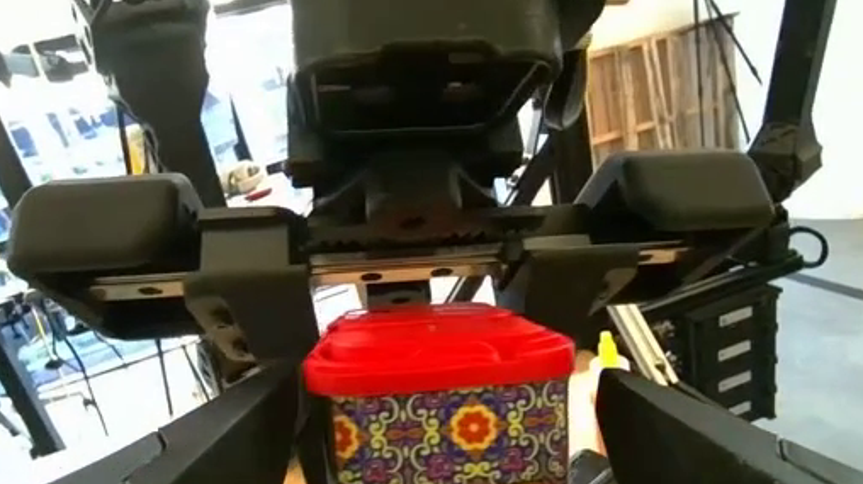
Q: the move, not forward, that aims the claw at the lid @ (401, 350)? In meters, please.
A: left: 0.009 m; up: 0.014 m
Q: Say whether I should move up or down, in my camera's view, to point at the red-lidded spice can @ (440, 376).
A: up
